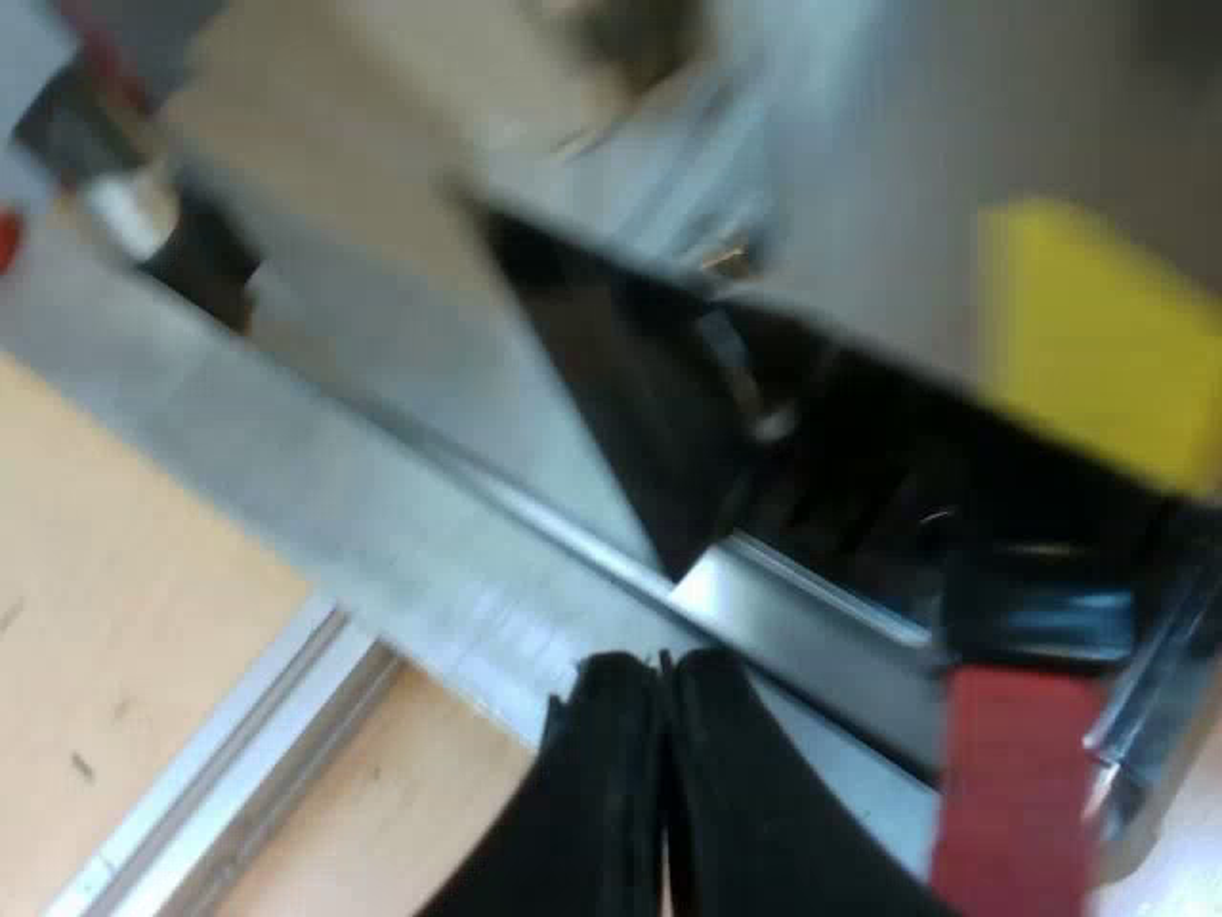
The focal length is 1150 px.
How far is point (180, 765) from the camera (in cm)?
34.7
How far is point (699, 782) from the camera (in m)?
0.090
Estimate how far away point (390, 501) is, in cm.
34.4
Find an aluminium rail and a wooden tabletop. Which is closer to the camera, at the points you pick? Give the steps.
Aluminium rail: pixel (230, 784), depth ≈ 34.1 cm
Wooden tabletop: pixel (115, 612), depth ≈ 40.1 cm
Comparison: 34.1 < 40.1
Closer to the camera: aluminium rail
